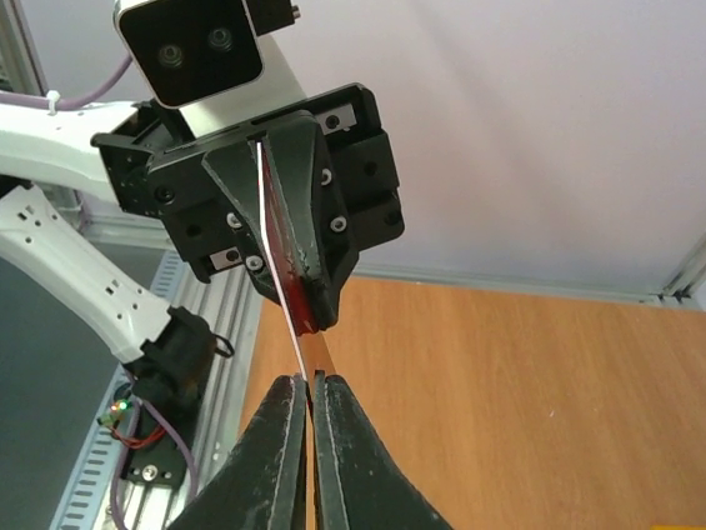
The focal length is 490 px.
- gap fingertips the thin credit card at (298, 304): 4.0 cm.
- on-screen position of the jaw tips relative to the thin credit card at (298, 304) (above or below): Below.
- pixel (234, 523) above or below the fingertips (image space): Below.
